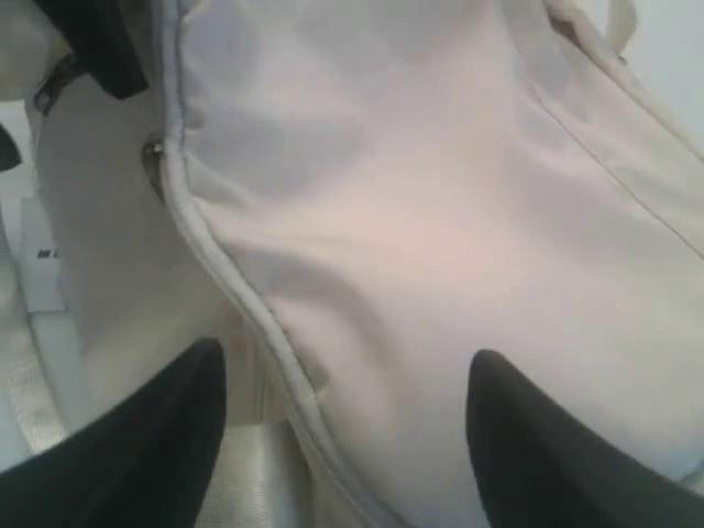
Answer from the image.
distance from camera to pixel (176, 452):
0.089 m.
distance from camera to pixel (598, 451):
0.080 m.
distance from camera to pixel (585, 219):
0.260 m.
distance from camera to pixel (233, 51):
0.226 m.
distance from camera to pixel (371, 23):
0.294 m.
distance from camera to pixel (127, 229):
0.258 m.
